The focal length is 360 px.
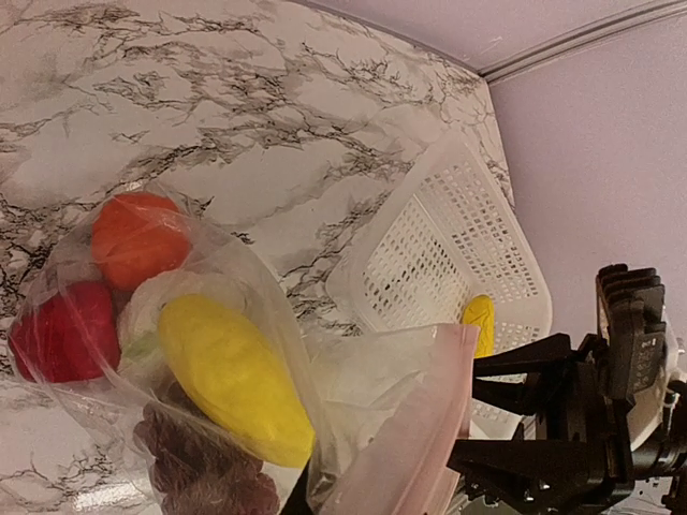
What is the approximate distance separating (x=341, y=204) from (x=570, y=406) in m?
0.314

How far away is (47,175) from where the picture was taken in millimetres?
225

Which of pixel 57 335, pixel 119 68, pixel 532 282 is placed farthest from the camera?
pixel 532 282

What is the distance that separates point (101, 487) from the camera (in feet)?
0.725

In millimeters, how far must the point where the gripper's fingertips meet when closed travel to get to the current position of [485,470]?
105

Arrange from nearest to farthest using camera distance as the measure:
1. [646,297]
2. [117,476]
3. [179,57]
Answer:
[646,297], [117,476], [179,57]

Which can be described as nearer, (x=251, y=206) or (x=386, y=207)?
(x=386, y=207)

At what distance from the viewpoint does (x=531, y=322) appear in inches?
20.50

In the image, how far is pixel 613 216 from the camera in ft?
1.832

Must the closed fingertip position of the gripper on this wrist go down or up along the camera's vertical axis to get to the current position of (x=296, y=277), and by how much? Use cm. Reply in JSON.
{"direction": "up", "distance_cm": 4.0}

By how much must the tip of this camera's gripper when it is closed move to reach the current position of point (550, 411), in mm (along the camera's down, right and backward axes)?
(38, 123, -97)

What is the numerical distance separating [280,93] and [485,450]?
38.5cm

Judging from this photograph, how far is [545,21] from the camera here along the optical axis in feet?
1.632

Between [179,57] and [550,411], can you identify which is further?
[179,57]

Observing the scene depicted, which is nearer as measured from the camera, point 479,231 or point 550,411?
point 550,411

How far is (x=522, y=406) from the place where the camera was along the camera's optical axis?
20.0cm

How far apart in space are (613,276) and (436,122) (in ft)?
1.574

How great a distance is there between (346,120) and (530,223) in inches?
18.85

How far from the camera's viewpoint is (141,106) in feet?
0.912

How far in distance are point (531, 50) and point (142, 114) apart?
28.11 inches

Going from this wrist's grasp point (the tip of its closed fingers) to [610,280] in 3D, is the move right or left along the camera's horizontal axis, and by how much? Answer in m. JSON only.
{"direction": "right", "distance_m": 0.105}

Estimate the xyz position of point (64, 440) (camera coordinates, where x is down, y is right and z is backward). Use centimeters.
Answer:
(14.6, -23.7, -21.2)

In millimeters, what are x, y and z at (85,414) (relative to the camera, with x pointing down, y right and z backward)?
(124, -219, -227)

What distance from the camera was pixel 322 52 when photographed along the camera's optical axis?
0.414 meters

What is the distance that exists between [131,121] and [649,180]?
2.549 feet

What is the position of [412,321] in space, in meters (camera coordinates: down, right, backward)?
(0.073, 0.081, -0.462)

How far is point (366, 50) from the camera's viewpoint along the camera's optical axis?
0.464 m
